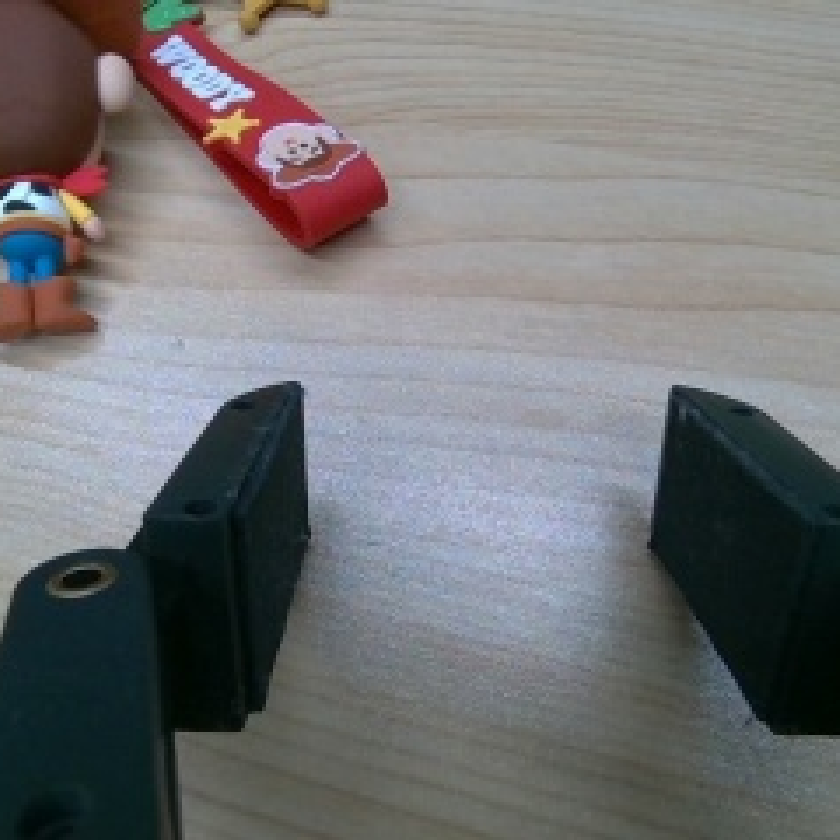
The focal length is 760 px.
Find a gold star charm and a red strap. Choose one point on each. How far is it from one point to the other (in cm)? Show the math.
Gold star charm: at (236, 124), depth ≈ 13.6 cm
Red strap: at (302, 169), depth ≈ 12.6 cm
Difference in the image plane ≈ 1.8 cm
Depth difference = 13.6 − 12.6 = 1.0 cm
Distance = √(difference in the image plane² + depth difference²) = √(1.8² + 1.0²) = 2.1 cm
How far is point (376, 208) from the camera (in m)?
0.131
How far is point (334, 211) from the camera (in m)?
0.126
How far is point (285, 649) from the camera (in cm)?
10.1
